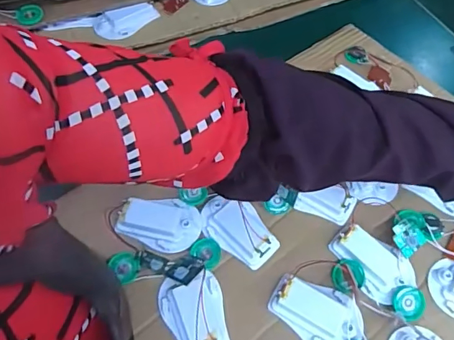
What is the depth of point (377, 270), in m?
0.420
